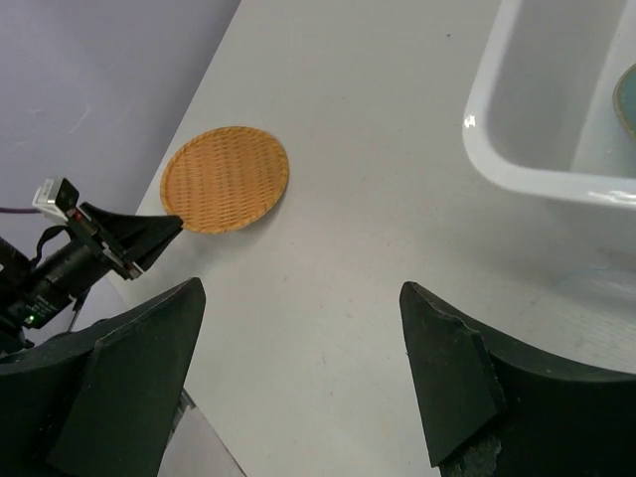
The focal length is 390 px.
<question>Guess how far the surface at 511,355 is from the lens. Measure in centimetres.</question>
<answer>roughly 7.8 cm</answer>
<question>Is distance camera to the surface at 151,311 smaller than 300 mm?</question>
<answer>yes</answer>
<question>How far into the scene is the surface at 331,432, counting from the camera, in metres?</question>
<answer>roughly 0.375 m</answer>
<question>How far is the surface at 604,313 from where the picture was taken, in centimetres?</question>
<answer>roughly 27.2 cm</answer>
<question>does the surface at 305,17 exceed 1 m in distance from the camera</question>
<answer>no</answer>
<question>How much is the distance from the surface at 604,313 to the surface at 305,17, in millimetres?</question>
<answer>roughly 576 mm</answer>
